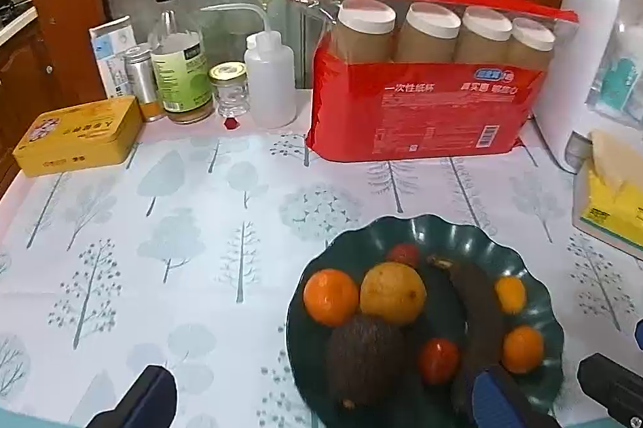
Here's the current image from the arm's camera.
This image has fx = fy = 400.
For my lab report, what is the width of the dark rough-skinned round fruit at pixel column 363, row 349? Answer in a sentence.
From the image, the width of the dark rough-skinned round fruit at pixel column 363, row 349 is estimated at 5.7 cm.
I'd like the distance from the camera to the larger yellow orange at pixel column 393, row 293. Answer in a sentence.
The image puts the larger yellow orange at pixel column 393, row 293 at a depth of 30.7 cm.
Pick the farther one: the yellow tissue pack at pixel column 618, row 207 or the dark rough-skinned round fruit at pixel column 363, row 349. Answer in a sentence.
Comparing how far the yellow tissue pack at pixel column 618, row 207 and the dark rough-skinned round fruit at pixel column 363, row 349 are from the camera, the farther is the yellow tissue pack.
